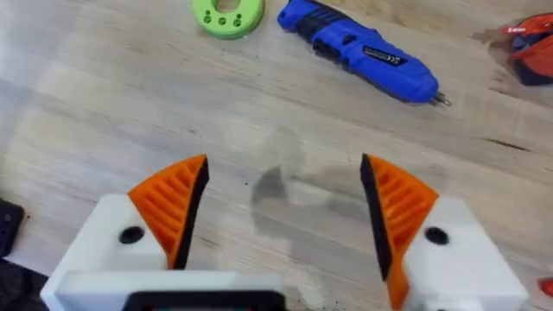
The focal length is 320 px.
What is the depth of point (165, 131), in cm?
41.3
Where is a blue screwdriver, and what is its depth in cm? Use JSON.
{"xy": [350, 43], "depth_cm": 35.4}
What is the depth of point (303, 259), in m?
0.393
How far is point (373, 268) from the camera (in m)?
0.387
